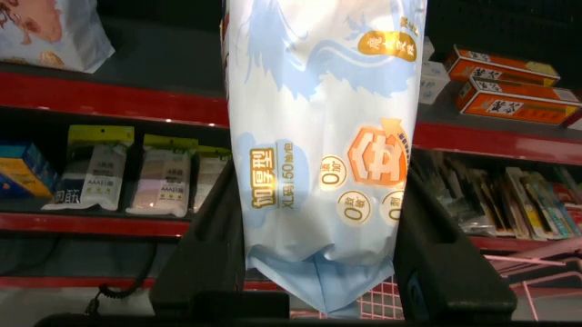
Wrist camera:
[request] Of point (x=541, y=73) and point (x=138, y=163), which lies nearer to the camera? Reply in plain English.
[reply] Point (x=541, y=73) is closer.
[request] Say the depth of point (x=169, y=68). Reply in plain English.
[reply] It's about 390 millimetres away.
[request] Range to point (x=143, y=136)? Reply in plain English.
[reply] I'd say 805 millimetres.
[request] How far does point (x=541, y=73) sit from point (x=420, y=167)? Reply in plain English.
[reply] 400 millimetres or so.
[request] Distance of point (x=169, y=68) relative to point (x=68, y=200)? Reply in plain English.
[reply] roughly 474 millimetres
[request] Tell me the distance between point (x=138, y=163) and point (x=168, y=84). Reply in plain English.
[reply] Straight line: 471 millimetres.
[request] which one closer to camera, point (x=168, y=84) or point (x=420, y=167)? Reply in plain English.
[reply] Point (x=168, y=84), I think.
